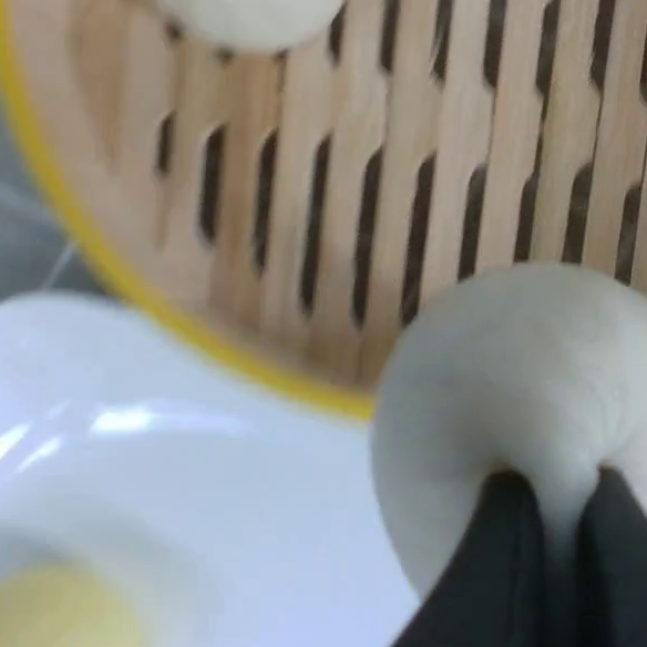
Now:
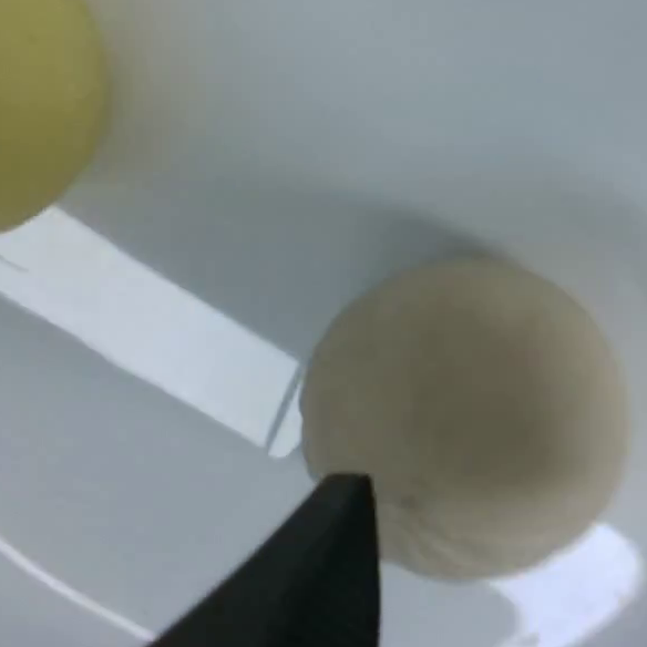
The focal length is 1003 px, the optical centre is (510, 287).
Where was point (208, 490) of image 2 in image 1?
out of view
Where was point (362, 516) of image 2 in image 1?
on the gripper
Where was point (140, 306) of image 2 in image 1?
out of view
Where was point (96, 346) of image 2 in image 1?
out of view
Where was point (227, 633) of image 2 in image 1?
on the gripper
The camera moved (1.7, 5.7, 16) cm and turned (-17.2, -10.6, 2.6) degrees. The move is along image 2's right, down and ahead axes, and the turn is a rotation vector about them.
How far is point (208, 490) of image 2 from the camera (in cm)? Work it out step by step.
In image 1: out of view, so can't triangulate
Depth by eye ≈ 20.6 cm
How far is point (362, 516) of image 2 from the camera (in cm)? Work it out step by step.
In image 1: it moves with the camera, so can't triangulate
Depth by eye ≈ 10.9 cm
